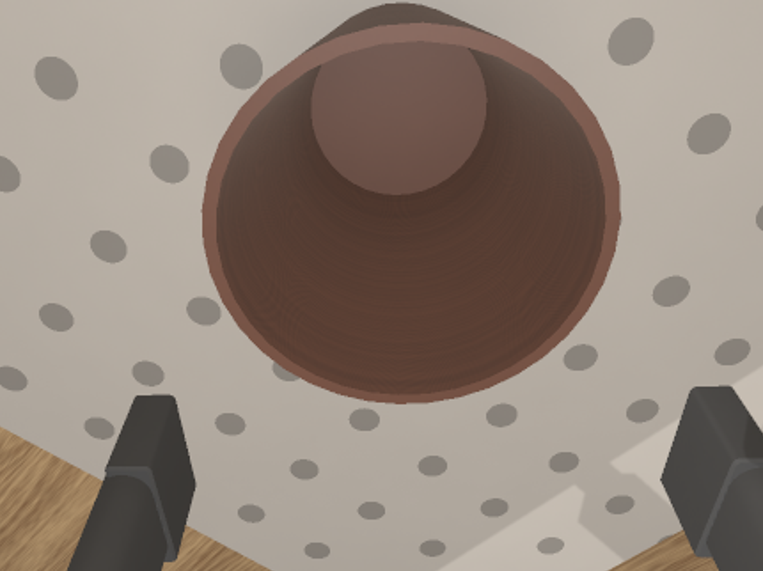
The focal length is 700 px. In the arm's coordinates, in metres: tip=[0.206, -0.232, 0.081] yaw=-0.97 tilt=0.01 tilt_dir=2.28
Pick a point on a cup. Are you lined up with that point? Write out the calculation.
Cup: at (410, 210)
Spot straight below the gripper: (406, 178)
Gap right in the picture ≈ 0.001 m
Gap up in the picture ≈ -0.007 m
Picture right, in the arm's axes = (cos(yaw), sin(yaw)) = (cos(-0.97), sin(-0.97)) = (0.565, -0.825)
Picture up, in the arm's axes = (-sin(yaw), cos(yaw)) = (0.825, 0.565)
Move = gap right × picture right + gap up × picture up = 0.001 × (0.565, -0.825) + (-0.007) × (0.825, 0.565) = (-0.005, -0.005) m
Goal = tip + move = (0.206, -0.232) + (-0.005, -0.005) = (0.201, -0.237) m
Length of the move = √((-0.005)² + (-0.005)²) = 0.007 m
Lined up (within 0.02 m)? 0.007 < 0.02, so yes
